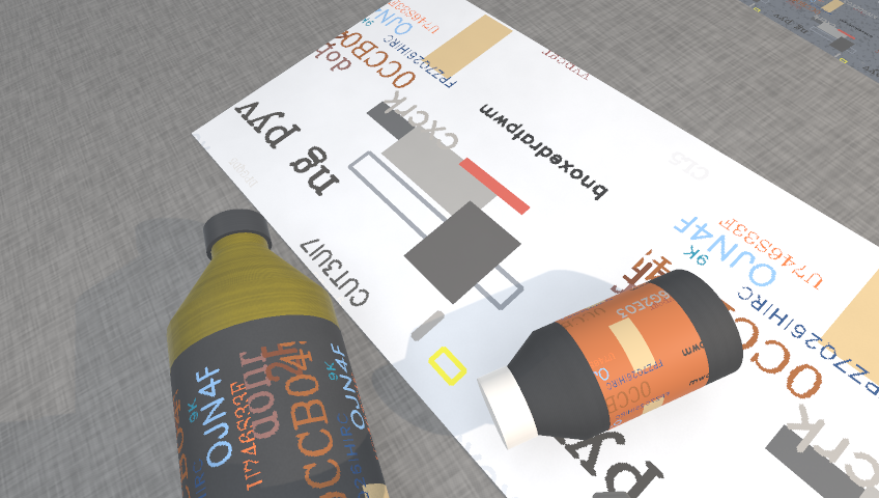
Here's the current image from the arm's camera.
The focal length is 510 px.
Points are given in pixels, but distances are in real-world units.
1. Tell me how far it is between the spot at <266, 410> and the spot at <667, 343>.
14.6 cm
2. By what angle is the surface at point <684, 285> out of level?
28°
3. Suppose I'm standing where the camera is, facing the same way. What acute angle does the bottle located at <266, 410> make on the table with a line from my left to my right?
69°
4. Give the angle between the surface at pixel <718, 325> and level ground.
21°
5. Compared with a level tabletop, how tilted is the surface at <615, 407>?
53°
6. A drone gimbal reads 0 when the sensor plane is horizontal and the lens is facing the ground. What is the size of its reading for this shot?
30°
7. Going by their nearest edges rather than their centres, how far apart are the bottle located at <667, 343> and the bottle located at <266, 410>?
4.8 cm
